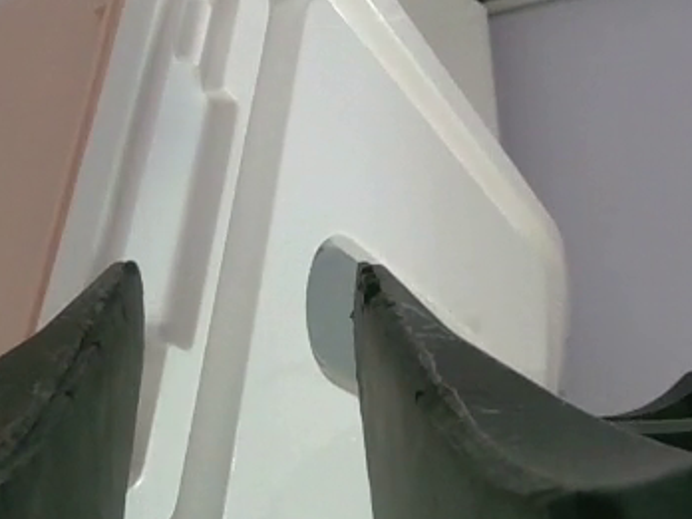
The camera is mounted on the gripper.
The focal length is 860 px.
If I'm looking through this camera, how far away is pixel [315, 358]? Answer: 20.0 cm
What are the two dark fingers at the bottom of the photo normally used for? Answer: Gripping and holding things
Depth to the point at pixel [404, 156], please. Answer: 26.2 cm
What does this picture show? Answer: Two dark, worn gripper fingers are in front of a smooth white molded object with a rounded opening, with a peach-colored surface on the left and a pale lilac surface on the right.
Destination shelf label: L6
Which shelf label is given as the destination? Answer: The destination shelf label is L6.
